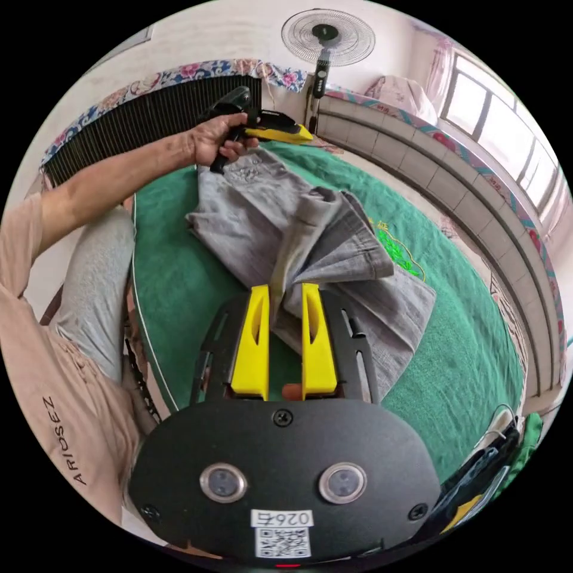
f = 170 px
From the camera, how far is the point at (357, 176), in cm? Tell me briefly.
64.6 centimetres or so.

Depth of the point at (155, 286) from the viewer, in cm? Answer in a sentence.
I'd estimate 33.5 centimetres.

What's the depth of the point at (345, 163) in this frame, in cm? Tell me briefly.
About 71.4 centimetres.

For the point at (150, 304) and the point at (175, 240), whose distance to the camera is larger? Answer in a sentence.
My answer is the point at (175, 240).

Depth of the point at (418, 168) from the viewer, in cm? Answer in a sentence.
I'd say 96.4 centimetres.

I'd like to know the distance between the point at (155, 286) and the point at (319, 145). Answer in cm. Answer in a sentence.
My estimate is 119.8 centimetres.

